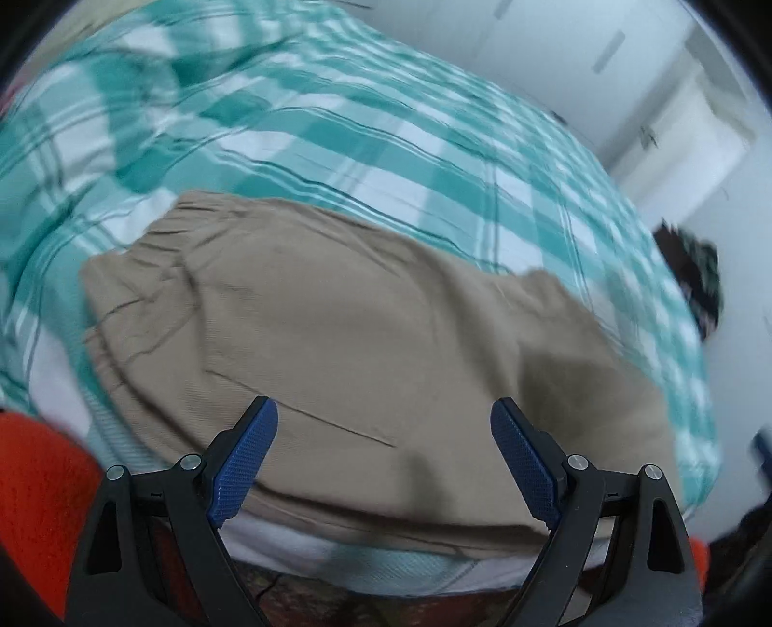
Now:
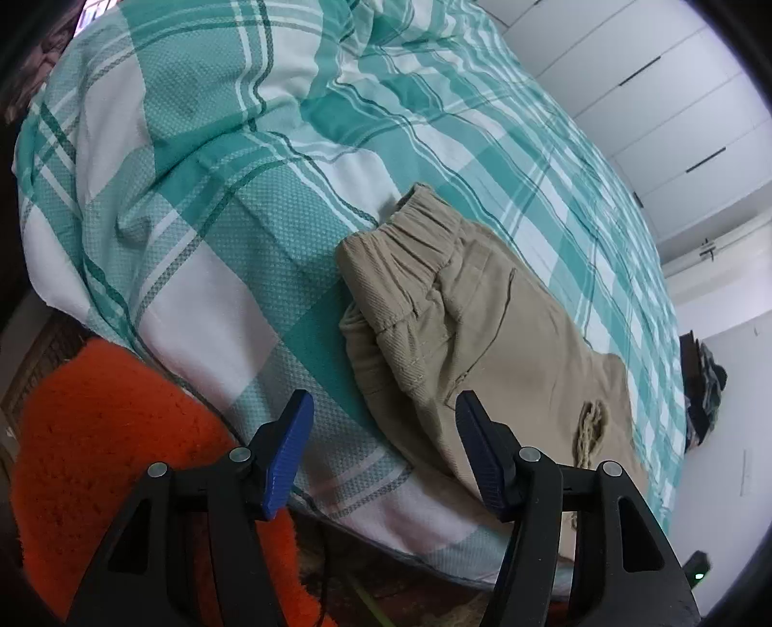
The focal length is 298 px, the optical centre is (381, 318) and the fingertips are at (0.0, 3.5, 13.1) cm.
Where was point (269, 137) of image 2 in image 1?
[72, 222]
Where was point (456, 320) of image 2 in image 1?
[196, 283]
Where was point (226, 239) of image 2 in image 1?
[48, 316]
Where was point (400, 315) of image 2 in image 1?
[110, 307]
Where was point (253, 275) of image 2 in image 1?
[62, 333]
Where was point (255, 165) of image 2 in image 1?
[53, 252]
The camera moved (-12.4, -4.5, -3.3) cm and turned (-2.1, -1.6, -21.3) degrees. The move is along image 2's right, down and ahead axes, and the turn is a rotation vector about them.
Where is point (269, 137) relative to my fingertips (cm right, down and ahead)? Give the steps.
Match in image 1: (72, 222)
Lens distortion: too large to triangulate
Estimated depth ≈ 16.0 cm
Right of the camera ≈ -7.4 cm
Down from the camera ≈ -12.0 cm
From the fingertips = (right, down, depth) - fingertips = (-7.4, -12.0, 16.0) - (0.0, 3.5, 13.1) = (-7.4, -15.5, 2.9) cm
Would the fingertips close on that exact spot? no
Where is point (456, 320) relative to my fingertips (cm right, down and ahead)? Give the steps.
Match in image 1: (196, 283)
Lens distortion: too large to triangulate
Estimated depth ≈ 16.8 cm
Right of the camera = (x - centre x) * depth / focal length = (456 - 381) * 16.8 / 298 = 4.2 cm
Down from the camera = (y - centre y) * depth / focal length = (320 - 318) * 16.8 / 298 = 0.1 cm
From the fingertips = (right, down, depth) - fingertips = (4.2, 0.1, 16.8) - (0.0, 3.5, 13.1) = (4.2, -3.4, 3.7) cm
Would the fingertips close on that exact spot? no
